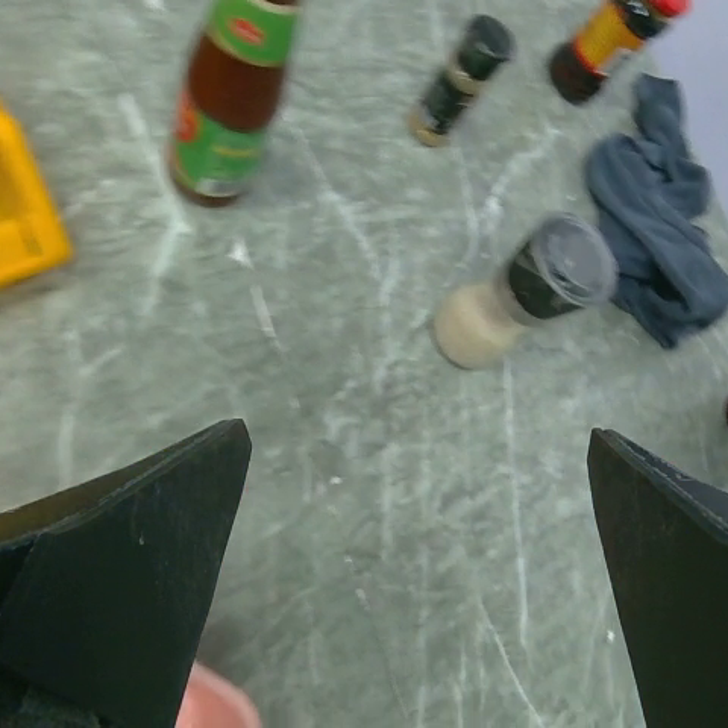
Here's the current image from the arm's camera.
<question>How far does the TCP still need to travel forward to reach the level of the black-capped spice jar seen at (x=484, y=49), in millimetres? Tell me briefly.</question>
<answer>Close to 358 mm.</answer>
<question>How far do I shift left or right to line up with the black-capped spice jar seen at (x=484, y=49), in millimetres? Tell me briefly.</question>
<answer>32 mm right, roughly.</answer>
